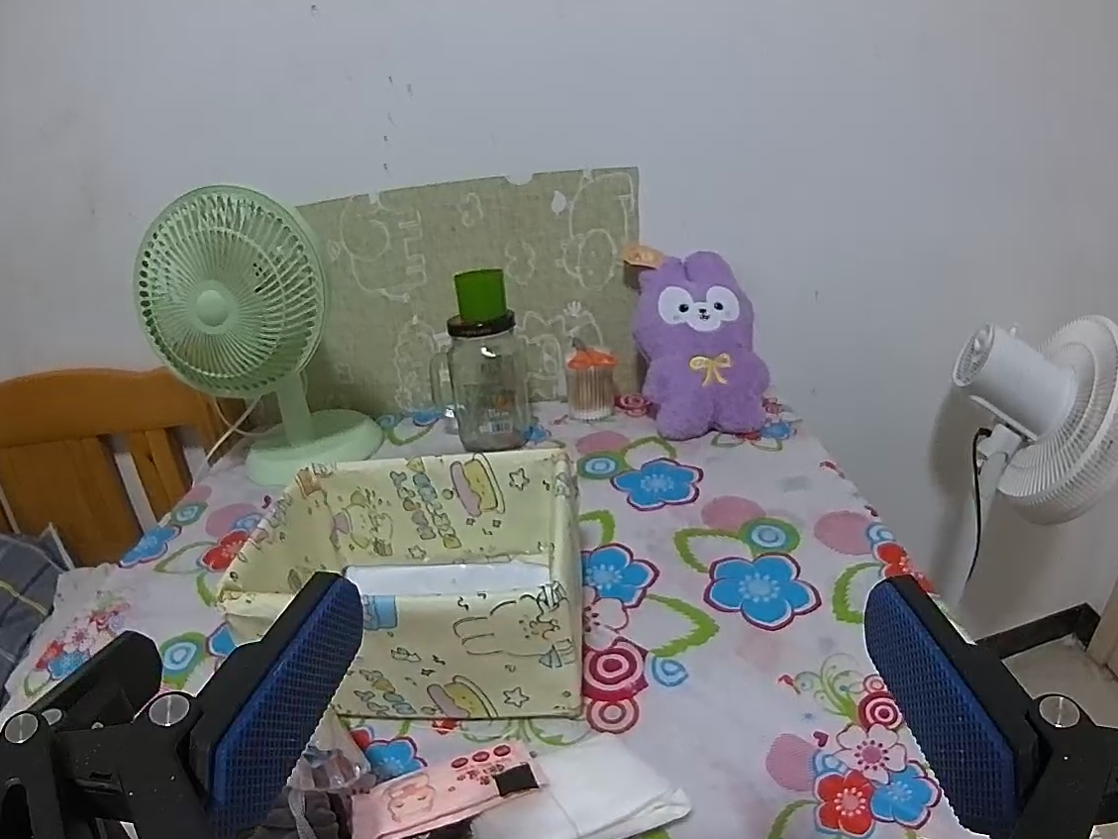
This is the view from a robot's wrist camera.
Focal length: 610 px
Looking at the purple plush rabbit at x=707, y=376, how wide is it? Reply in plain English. I'd say 12.0cm.
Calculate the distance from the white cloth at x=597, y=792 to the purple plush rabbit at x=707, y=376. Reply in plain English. Best guess: 45.7cm.
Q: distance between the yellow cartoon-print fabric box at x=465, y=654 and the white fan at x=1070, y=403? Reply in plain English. My estimate is 73.6cm.
